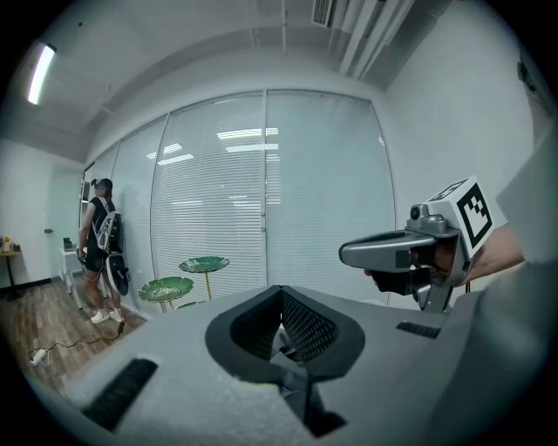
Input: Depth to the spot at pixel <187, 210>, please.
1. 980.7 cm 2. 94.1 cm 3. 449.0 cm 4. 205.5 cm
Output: 2. 94.1 cm
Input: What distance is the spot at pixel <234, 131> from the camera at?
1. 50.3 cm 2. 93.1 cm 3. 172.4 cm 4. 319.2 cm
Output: 2. 93.1 cm
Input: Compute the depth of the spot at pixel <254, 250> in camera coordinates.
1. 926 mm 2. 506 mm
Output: 1. 926 mm
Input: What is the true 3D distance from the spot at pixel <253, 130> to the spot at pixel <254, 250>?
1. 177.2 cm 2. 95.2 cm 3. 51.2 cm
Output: 2. 95.2 cm
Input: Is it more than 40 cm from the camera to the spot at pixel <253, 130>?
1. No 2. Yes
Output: 2. Yes
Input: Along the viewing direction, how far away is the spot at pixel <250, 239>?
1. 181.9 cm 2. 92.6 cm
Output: 2. 92.6 cm
